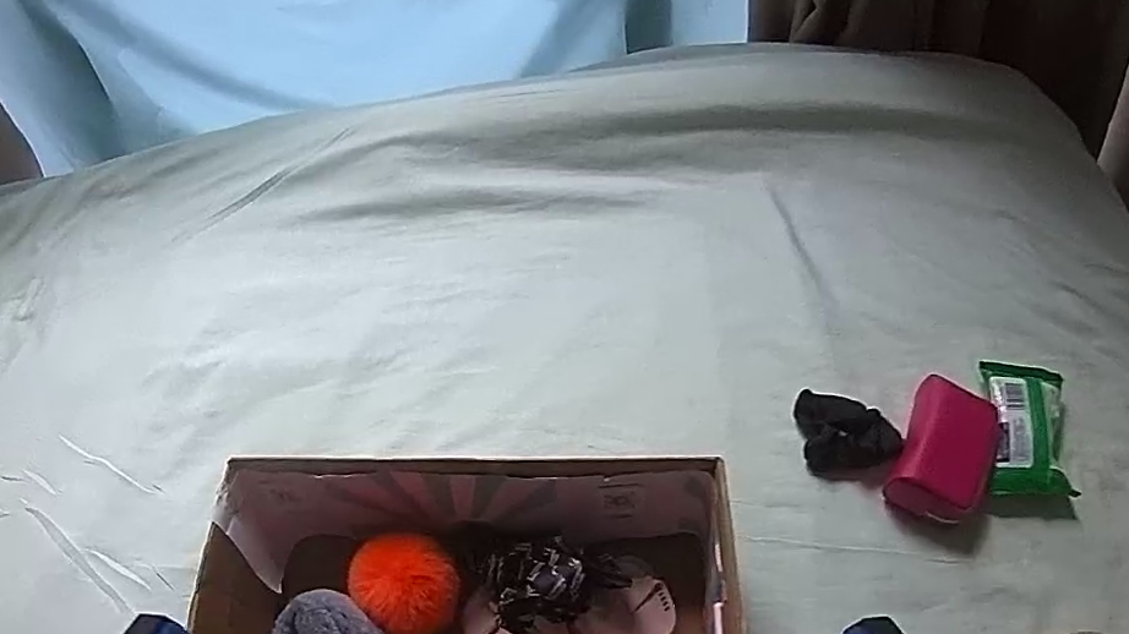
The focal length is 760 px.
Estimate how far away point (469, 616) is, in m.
0.464
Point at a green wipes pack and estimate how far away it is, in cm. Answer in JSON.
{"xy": [1023, 395], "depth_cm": 45.7}
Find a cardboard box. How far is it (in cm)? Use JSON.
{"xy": [288, 523], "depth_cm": 49.8}
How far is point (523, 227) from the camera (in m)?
0.660
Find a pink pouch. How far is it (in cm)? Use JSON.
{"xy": [941, 473], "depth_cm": 43.1}
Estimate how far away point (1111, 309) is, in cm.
50.9
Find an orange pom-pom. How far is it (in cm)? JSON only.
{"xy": [403, 578], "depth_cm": 43.5}
